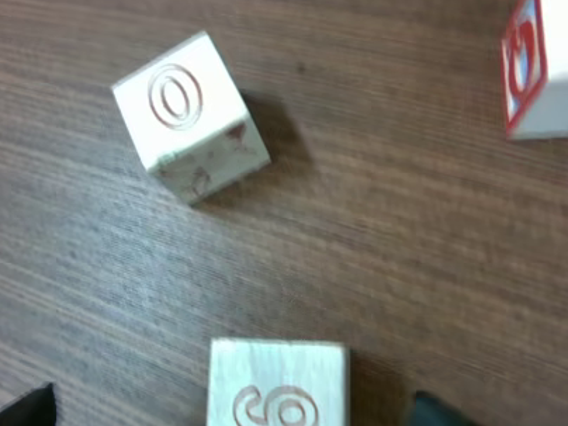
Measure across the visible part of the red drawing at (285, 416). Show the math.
Physical size ≈ 1.8 cm
Edge pixels: (234, 416), (318, 416)
Size in pixels = 318 - 234 = 84 px
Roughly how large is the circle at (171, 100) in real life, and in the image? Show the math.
Physical size ≈ 1.5 cm
Edge pixels: (155, 117), (194, 78)
Size in pixels = √((194 - 155)² + (117 - 78)²) = 55 px
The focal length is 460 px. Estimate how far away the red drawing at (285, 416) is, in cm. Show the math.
Depth = focal length × physical size / size in pixels = 460 × 1.8 / 84 = 9.9 cm
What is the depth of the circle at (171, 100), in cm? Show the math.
Depth = focal length × physical size / size in pixels = 460 × 1.5 / 55 = 12.5 cm
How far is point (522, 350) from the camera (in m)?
0.113
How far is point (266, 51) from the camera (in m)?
0.152
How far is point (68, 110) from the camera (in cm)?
16.8
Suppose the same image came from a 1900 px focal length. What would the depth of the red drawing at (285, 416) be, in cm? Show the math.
Depth = focal length × physical size / size in pixels = 1900 × 1.8 / 84 = 40.7 cm
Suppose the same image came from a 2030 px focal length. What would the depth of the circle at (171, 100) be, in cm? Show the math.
Depth = focal length × physical size / size in pixels = 2030 × 1.5 / 55 = 55.4 cm
